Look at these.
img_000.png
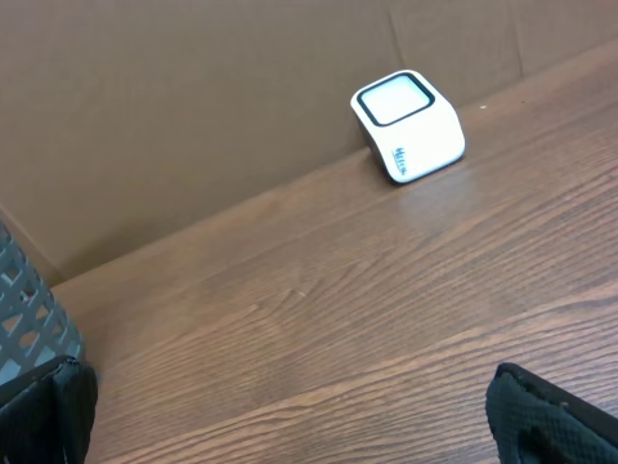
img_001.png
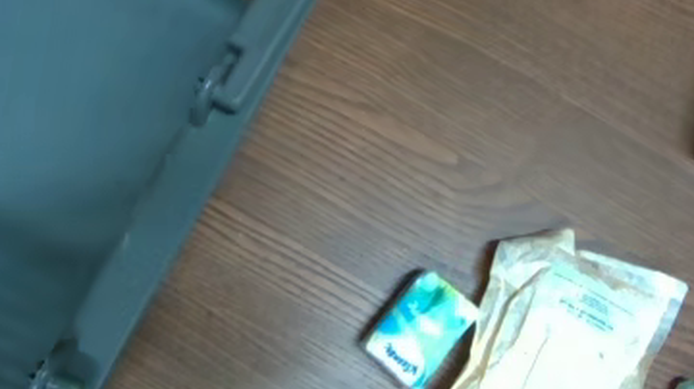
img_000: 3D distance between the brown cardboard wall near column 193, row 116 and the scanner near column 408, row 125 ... 12.0 inches
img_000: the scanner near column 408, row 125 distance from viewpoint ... 18.0 inches
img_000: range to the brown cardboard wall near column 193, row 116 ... 23.0 inches
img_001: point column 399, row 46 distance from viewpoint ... 19.7 inches
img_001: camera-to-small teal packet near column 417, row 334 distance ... 17.0 inches
